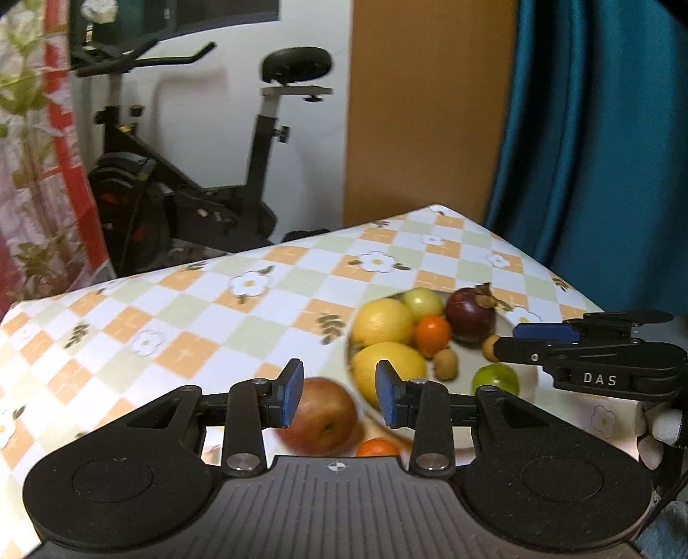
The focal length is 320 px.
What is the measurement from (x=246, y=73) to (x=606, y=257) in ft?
3.950

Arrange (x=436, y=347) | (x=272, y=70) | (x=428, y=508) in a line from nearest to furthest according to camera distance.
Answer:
(x=428, y=508) < (x=436, y=347) < (x=272, y=70)

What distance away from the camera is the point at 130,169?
864 millimetres

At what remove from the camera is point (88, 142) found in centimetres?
95.0

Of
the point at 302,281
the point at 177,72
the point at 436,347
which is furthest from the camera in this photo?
the point at 177,72

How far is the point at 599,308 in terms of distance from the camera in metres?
0.384

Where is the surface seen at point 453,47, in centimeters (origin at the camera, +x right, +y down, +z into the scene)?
(21.1, -44.1, 43.0)

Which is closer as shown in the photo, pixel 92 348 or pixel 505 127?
pixel 92 348

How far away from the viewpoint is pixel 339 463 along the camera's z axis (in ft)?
0.201

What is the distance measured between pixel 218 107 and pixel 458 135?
0.926 metres

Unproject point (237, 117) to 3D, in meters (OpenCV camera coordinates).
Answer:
(-0.377, -0.654, 1.050)

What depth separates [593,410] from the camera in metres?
0.247

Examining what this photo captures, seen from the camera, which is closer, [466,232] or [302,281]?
[302,281]

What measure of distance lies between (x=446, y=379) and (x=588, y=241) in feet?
1.288

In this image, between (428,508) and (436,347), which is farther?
(436,347)

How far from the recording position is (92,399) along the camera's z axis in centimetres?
24.9

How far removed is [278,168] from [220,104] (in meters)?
0.355

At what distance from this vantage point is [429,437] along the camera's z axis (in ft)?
0.232

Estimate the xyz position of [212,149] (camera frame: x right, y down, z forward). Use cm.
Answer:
(-49.5, -55.9, 112.3)

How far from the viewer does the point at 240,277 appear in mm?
424

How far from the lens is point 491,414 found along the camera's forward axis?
77 millimetres

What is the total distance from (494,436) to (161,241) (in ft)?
4.022

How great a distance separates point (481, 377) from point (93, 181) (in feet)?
4.201
